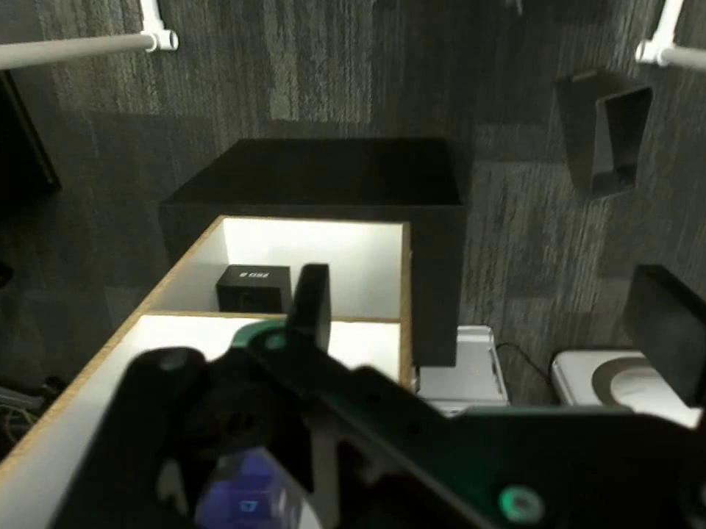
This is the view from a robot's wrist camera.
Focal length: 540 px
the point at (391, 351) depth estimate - 501 millimetres
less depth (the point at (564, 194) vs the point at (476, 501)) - the point at (476, 501)
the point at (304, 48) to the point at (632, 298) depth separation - 754 millimetres
